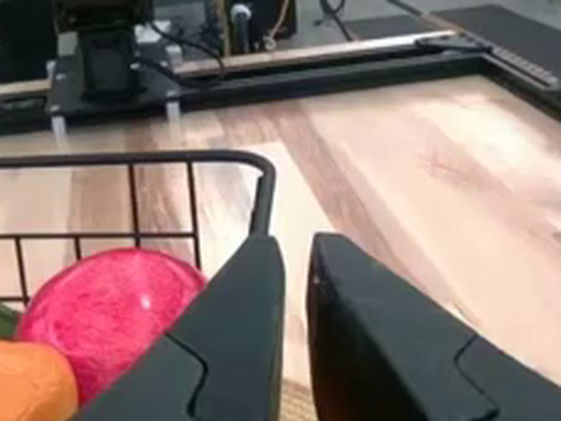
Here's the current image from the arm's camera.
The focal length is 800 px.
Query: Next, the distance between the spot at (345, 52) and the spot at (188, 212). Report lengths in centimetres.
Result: Approximately 36.7 centimetres
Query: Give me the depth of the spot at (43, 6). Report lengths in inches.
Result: Approximately 43.7 inches
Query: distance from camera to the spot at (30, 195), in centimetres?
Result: Approximately 60.1 centimetres
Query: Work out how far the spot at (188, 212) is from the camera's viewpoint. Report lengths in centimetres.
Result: Approximately 55.8 centimetres
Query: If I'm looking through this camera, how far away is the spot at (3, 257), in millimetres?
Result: Approximately 514 millimetres
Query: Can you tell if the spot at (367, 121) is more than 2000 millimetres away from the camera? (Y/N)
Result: N
